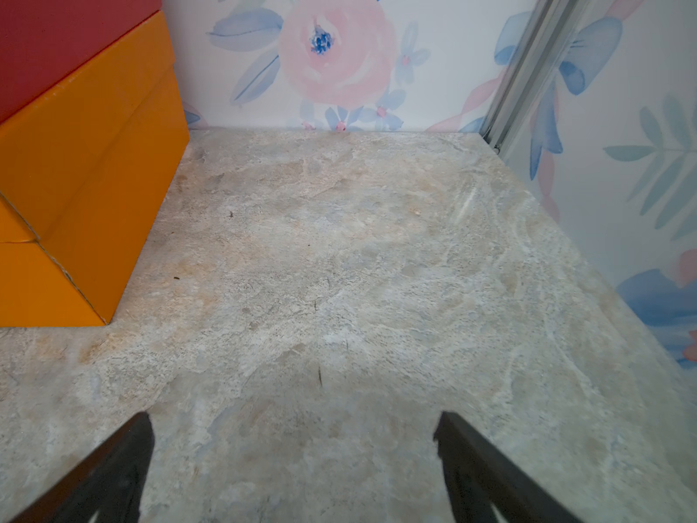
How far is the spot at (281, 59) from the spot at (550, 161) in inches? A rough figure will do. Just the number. 13
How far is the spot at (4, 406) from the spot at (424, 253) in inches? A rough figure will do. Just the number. 12
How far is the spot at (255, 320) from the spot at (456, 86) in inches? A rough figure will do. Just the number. 15
